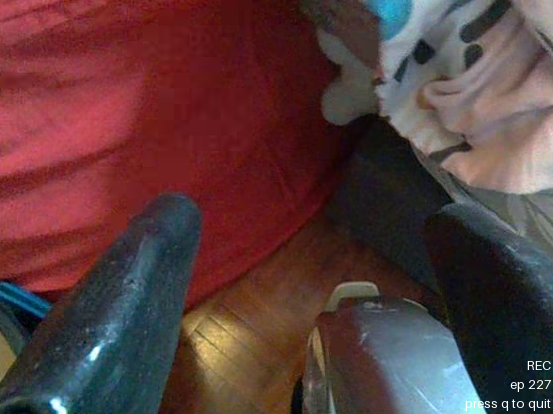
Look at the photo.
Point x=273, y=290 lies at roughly 56.2 cm from the camera.
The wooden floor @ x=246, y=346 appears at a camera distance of 54.0 cm.
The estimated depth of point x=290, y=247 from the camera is 57.9 cm.
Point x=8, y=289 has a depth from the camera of 27.9 cm.
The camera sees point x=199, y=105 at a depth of 32.4 cm.
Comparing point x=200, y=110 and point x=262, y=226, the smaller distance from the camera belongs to point x=200, y=110.
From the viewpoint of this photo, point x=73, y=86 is 20.5 cm away.
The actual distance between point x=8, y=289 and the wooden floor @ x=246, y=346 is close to 32.7 cm.
